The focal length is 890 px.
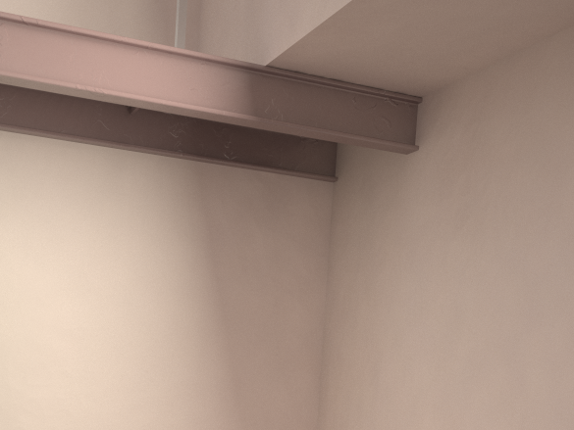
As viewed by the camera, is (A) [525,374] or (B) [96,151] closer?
(A) [525,374]

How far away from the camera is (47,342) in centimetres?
374

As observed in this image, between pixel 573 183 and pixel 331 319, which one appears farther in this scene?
pixel 331 319

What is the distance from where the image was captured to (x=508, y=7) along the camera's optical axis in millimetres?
2924

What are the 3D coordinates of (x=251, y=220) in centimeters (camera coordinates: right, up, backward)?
(-16, -3, -422)

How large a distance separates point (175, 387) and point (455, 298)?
4.45 feet

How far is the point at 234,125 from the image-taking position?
423 cm

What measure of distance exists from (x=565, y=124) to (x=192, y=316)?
1.82m

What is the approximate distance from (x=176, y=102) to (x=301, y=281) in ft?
4.12

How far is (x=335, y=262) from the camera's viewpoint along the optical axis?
4281mm

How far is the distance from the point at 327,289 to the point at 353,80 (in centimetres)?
109

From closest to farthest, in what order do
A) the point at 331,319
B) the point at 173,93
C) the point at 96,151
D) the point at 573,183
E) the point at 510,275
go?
the point at 573,183, the point at 510,275, the point at 173,93, the point at 96,151, the point at 331,319

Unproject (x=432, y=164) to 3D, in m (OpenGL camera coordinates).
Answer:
(0.56, 0.19, -3.65)

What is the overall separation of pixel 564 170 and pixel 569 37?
418 millimetres

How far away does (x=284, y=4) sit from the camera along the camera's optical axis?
11.2ft

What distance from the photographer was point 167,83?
11.1ft

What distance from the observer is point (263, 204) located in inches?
167

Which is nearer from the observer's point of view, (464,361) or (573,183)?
(573,183)

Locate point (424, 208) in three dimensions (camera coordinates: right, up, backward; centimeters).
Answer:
(54, 2, -365)

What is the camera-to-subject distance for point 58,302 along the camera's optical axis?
149 inches

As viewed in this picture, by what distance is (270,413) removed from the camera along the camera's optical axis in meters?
4.12

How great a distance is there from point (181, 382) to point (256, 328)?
0.45 metres

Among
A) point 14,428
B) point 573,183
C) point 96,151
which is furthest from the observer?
point 96,151
